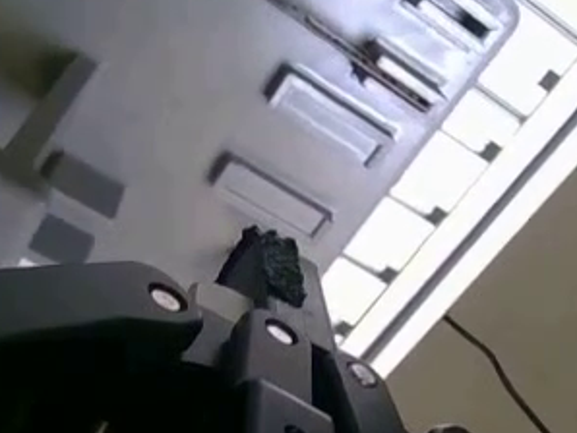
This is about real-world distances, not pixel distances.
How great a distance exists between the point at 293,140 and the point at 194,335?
0.250m

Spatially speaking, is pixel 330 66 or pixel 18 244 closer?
pixel 18 244

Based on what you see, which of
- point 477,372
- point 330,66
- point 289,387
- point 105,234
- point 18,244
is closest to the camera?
point 289,387

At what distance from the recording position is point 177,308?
0.110m

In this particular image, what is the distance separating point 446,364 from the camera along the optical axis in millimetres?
1415

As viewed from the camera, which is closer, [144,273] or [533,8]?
[144,273]

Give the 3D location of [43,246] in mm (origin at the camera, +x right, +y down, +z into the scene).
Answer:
(-110, 14, 340)

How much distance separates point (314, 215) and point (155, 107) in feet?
0.288

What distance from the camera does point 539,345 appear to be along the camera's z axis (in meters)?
1.413

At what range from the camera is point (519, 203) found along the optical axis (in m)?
0.382

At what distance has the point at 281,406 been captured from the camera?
94 mm

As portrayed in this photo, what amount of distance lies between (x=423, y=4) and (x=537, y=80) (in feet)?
0.260

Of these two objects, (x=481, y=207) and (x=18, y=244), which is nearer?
(x=18, y=244)

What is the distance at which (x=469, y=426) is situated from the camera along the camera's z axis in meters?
1.491

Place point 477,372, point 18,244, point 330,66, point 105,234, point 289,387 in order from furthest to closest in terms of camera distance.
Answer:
point 477,372, point 105,234, point 330,66, point 18,244, point 289,387

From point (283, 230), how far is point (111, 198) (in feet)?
0.269

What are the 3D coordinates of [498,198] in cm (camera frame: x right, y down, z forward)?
(10.3, -0.8, 38.7)

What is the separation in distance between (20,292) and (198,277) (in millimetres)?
291

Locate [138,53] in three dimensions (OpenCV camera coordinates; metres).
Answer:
(-0.064, -0.069, 0.334)

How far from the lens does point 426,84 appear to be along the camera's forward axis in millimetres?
344

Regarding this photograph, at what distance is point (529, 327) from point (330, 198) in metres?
1.129

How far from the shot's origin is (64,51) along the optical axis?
0.333 m

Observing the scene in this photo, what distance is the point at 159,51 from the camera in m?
0.334
